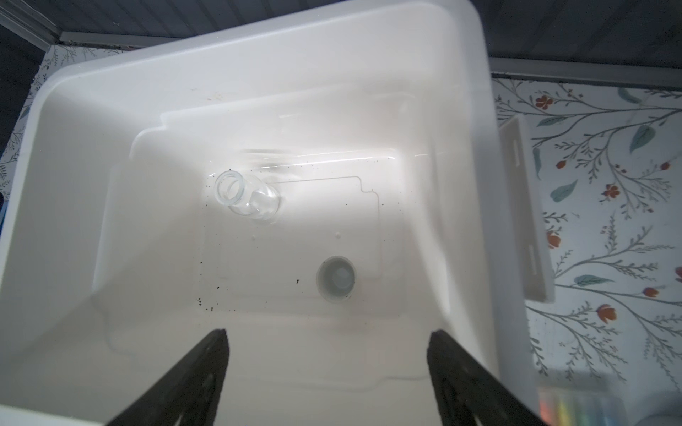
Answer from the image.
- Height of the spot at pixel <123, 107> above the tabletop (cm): 14.4
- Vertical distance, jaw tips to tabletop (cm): 19.3
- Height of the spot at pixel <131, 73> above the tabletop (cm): 17.0
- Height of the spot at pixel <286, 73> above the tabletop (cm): 14.3
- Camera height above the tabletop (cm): 29.3
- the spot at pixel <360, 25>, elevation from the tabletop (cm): 16.6
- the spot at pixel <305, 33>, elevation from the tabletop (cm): 16.9
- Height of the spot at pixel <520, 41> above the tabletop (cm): 0.0
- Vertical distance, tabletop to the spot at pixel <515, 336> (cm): 17.3
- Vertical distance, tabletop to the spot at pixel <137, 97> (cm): 15.0
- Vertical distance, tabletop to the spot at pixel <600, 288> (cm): 0.0
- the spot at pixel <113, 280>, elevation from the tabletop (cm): 10.7
